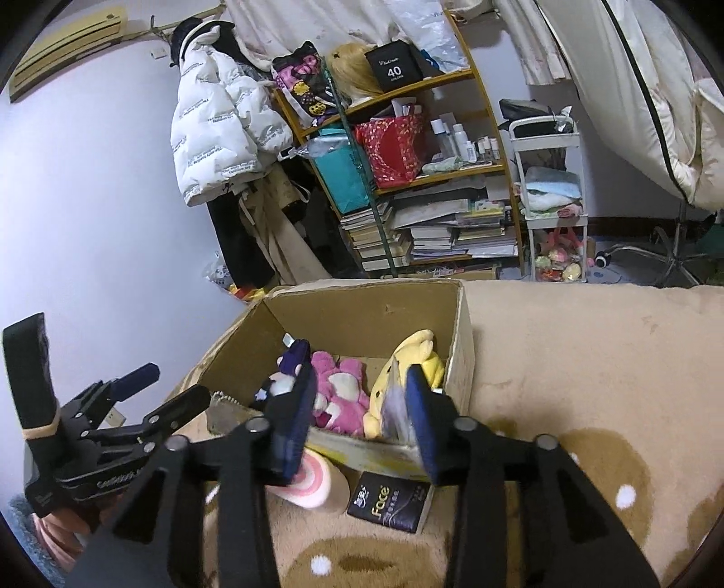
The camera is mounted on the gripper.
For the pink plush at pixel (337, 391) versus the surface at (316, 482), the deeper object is the pink plush at pixel (337, 391).
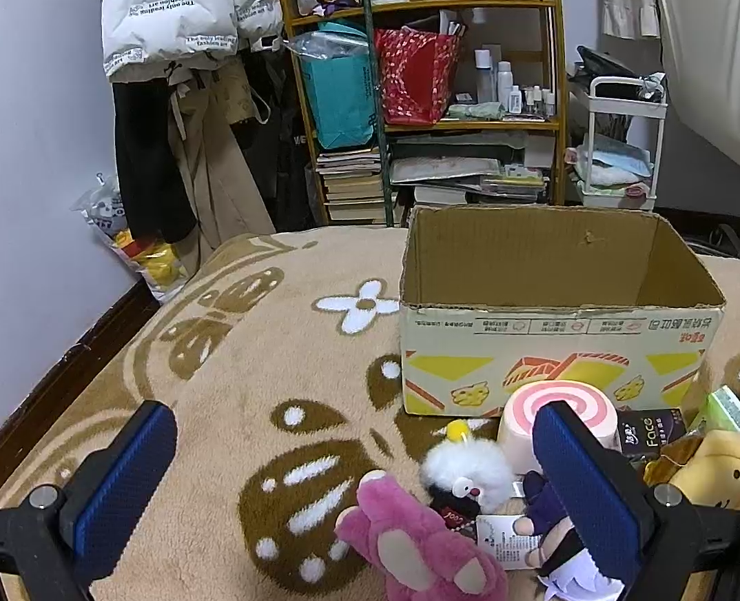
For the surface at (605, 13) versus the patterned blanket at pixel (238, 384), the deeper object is the surface at (605, 13).
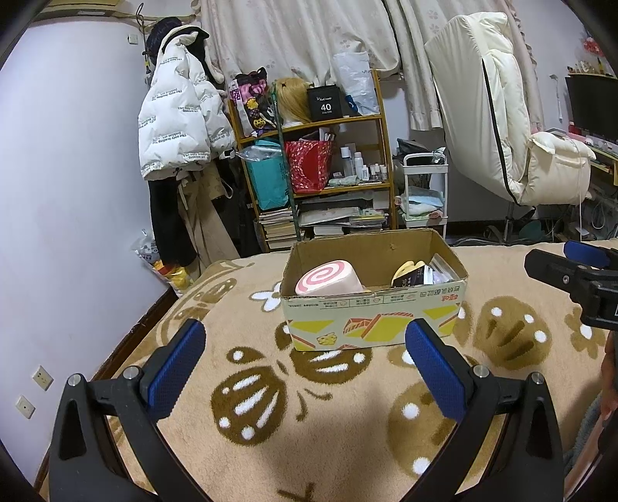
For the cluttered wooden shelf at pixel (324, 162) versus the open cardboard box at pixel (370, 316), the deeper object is the cluttered wooden shelf.
